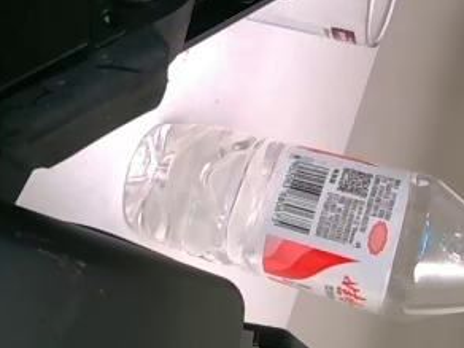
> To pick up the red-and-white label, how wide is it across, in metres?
About 0.048 m.
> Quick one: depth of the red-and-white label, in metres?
The depth is 0.229 m.
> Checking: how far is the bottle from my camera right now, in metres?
It's about 0.222 m away.
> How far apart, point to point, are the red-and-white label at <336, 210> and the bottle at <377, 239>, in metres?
Around 0.018 m, point to point.
